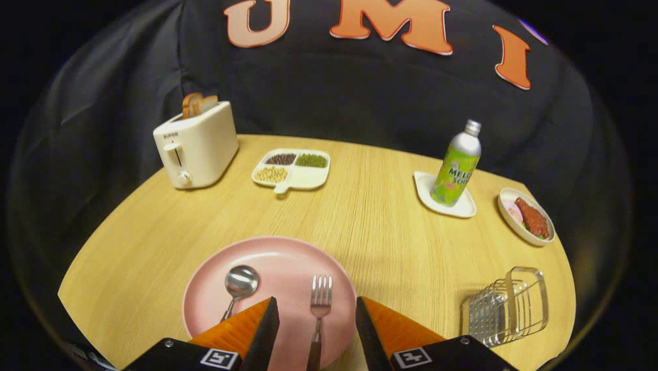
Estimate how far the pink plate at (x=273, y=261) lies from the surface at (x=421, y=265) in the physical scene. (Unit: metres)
0.220 m

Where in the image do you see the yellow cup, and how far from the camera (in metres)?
This image doesn't seem to have a yellow cup in it.

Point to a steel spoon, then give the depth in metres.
(x=240, y=284), 0.226 m

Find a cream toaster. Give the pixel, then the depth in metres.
(x=196, y=145), 0.359 m

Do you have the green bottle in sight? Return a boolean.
true

